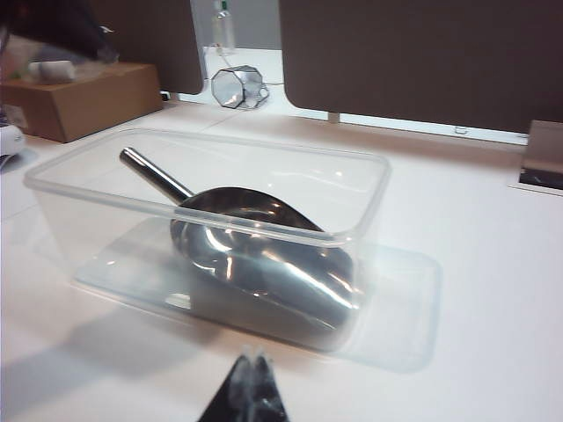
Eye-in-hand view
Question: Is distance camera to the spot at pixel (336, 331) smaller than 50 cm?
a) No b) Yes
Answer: b) Yes

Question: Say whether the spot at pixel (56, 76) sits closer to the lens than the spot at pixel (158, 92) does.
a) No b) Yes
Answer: b) Yes

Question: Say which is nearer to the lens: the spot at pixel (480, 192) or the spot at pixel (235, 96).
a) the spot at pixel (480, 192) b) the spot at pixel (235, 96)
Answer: a) the spot at pixel (480, 192)

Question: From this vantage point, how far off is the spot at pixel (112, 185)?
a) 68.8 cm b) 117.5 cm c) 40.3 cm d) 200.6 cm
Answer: c) 40.3 cm

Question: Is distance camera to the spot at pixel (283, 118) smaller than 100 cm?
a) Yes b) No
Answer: a) Yes

